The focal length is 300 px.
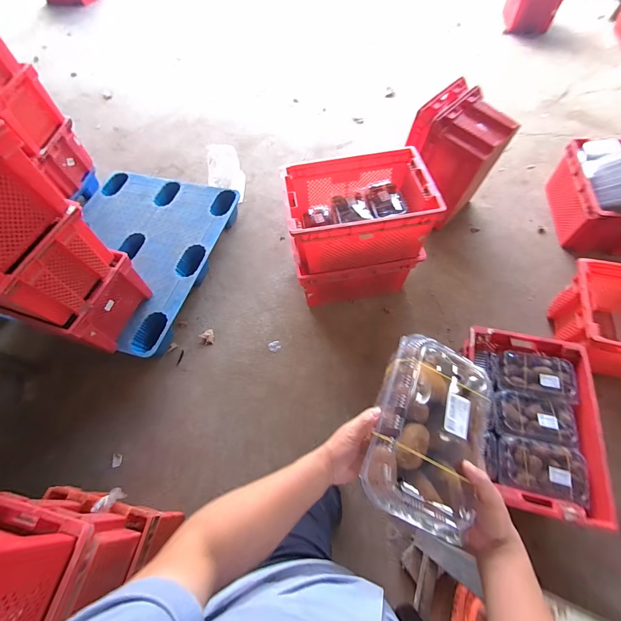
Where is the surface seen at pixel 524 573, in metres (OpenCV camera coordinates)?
(0.277, 0.339, 0.392)

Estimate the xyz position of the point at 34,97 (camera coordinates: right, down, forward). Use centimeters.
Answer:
(-174.5, -134.3, 191.9)

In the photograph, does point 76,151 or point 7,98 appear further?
point 76,151

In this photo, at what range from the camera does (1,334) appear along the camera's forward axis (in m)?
1.55

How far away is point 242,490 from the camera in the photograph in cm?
42.5

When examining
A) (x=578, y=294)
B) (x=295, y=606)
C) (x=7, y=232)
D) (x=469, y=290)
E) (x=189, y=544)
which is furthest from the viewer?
(x=469, y=290)

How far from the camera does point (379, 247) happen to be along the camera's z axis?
1.33 meters

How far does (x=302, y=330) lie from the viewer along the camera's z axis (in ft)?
5.25

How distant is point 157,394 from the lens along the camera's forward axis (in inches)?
61.79

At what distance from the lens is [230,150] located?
2037 mm

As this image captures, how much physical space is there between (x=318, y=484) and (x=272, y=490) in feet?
0.24

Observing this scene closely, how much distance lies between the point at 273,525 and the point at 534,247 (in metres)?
2.06

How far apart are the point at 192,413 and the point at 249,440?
13.15 inches

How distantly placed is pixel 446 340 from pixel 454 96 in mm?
1227

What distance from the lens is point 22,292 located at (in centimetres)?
102.8

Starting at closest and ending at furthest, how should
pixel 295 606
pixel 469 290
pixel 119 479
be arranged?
pixel 295 606 → pixel 119 479 → pixel 469 290

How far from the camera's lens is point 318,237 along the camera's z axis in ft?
3.95

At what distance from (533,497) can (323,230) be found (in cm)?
117.2

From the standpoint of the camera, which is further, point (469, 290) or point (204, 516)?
point (469, 290)

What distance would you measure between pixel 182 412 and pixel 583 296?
6.270 ft

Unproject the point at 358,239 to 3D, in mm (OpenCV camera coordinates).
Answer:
(196, -292, 1255)

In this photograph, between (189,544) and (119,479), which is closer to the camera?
(189,544)

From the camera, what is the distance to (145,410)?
1.56 metres
